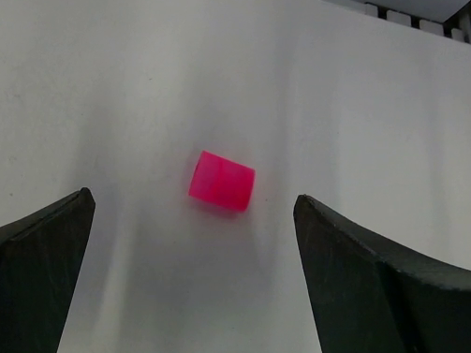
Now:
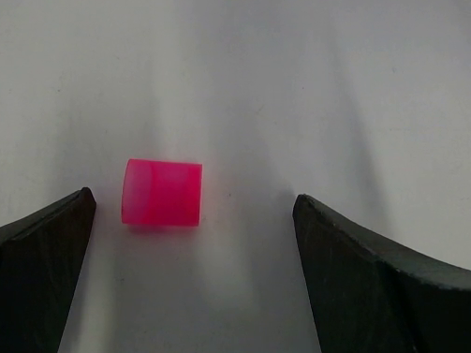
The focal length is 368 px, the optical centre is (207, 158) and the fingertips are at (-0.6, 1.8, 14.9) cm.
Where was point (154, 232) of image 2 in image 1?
[207, 210]
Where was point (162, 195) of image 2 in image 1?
[224, 183]
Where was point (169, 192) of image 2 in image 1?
[229, 183]
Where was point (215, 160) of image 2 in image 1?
[266, 169]
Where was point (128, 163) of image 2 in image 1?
[202, 153]
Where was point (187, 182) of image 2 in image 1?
[243, 179]
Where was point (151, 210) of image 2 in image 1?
[213, 191]
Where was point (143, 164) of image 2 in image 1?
[213, 157]
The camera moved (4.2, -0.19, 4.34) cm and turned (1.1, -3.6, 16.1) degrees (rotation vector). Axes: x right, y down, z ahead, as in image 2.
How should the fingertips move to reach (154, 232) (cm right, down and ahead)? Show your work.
In image 1: (207, 210)
Lens distortion: small
Without the rotation = (207, 210) rotated by (-1.1, 3.6, -16.1) degrees = (245, 212)
Parallax in x = 245 − 154 = 91 px
Pixels from centre = 245 − 207 = 38 px
Depth = (focal length × move right − pixels from centre × move ahead) ÷ parallax = (368 × 4.2 − 38 × 4.34) ÷ 91 = (1545.6 − 164.92) ÷ 91 = 1380.68 ÷ 91 = 15.2 cm
Right of the camera = (x − centre x) × depth ÷ focal length = (154 − 207) × 15.2 ÷ 368 = -2.2 cm
Down from the camera = (y − centre y) × depth ÷ focal length = (232 − 158) × 15.2 ÷ 368 = 3.1 cm
From the fingertips = (right, down, depth) − fingertips = (-2.2, 3.1, 15.2) − (-0.6, 1.8, 14.9) = (-1.6, 1.3, 0.3) cm
Between the fingers? maybe
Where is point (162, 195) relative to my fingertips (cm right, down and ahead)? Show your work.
In image 1: (224, 183)
Lens distortion: small
Without the rotation = (224, 183) rotated by (-1.1, 3.6, -16.1) degrees = (254, 181)
Parallax in x = 254 − 162 = 92 px
Pixels from centre = 254 − 207 = 47 px
Depth = (focal length × move right − pixels from centre × move ahead) ÷ parallax = (368 × 4.2 − 47 × 4.34) ÷ 92 = (1545.6 − 203.98) ÷ 92 = 1341.62 ÷ 92 = 14.6 cm
Right of the camera = (x − centre x) × depth ÷ focal length = (162 − 207) × 14.6 ÷ 368 = -1.8 cm
Down from the camera = (y − centre y) × depth ÷ focal length = (195 − 158) × 14.6 ÷ 368 = 1.5 cm
From the fingertips = (right, down, depth) − fingertips = (-1.8, 1.5, 14.6) − (-0.6, 1.8, 14.9) = (-1.2, -0.3, -0.3) cm
Between the fingers? yes
